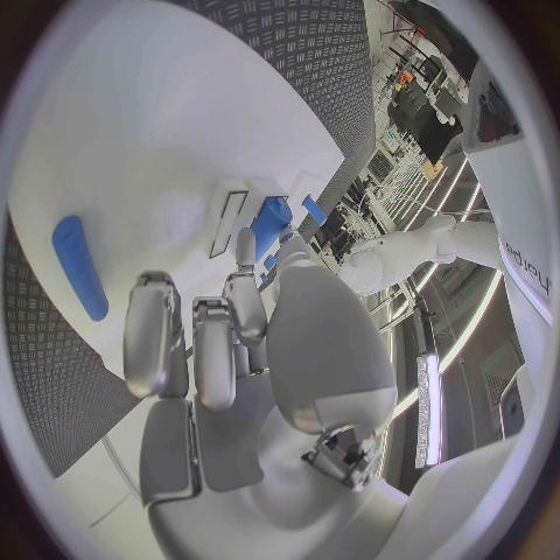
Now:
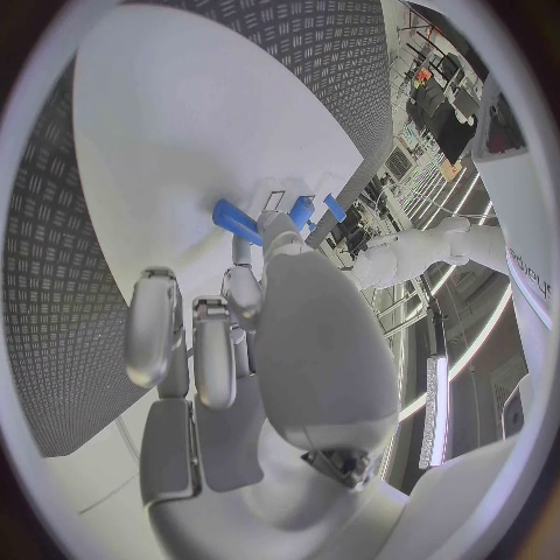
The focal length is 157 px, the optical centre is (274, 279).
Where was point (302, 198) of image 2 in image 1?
[272, 199]
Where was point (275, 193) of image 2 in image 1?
[235, 193]
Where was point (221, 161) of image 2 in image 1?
[159, 158]
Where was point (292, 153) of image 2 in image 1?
[256, 145]
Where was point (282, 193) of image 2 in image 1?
[245, 193]
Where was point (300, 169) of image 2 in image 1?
[269, 166]
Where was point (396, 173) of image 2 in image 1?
[378, 175]
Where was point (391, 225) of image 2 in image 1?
[375, 227]
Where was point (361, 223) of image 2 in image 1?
[344, 226]
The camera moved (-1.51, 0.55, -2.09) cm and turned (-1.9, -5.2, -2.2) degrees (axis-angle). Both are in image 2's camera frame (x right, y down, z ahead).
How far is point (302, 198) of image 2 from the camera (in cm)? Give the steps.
Same point in image 1: (272, 199)
Lens distortion: too large to triangulate
Depth ≈ 13.6 cm
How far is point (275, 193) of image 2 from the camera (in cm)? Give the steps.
Same point in image 1: (235, 193)
Lens distortion: too large to triangulate
Depth ≈ 11.1 cm
